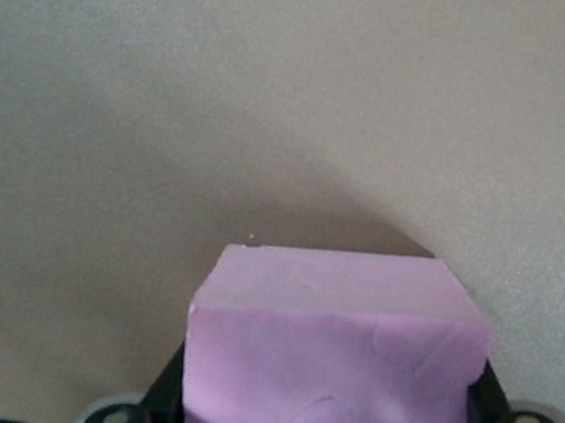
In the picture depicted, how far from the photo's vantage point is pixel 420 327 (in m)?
0.127

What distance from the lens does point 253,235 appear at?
184 mm

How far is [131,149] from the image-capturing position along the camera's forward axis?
183 millimetres

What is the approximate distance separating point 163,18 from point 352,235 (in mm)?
83

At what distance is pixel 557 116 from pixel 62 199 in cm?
14.8

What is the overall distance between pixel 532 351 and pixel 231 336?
10.6 centimetres

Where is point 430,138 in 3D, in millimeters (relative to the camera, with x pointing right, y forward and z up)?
(44, 177, 22)

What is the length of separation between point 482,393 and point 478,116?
84 millimetres

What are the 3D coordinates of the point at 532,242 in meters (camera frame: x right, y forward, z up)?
(0.077, 0.180, -0.010)

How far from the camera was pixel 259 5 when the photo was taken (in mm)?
174

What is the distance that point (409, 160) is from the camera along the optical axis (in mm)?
179

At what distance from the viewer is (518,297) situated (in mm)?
183

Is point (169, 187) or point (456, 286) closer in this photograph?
point (456, 286)

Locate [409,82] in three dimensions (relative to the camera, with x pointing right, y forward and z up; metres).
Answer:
(0.037, 0.175, 0.038)

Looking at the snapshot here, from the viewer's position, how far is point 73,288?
190 mm

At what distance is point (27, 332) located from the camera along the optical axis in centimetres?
19.2

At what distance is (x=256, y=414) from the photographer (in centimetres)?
13.2

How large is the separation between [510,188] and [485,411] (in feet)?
0.256

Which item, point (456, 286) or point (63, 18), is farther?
point (63, 18)

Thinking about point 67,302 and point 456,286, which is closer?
point 456,286

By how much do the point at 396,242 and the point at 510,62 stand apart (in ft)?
0.210
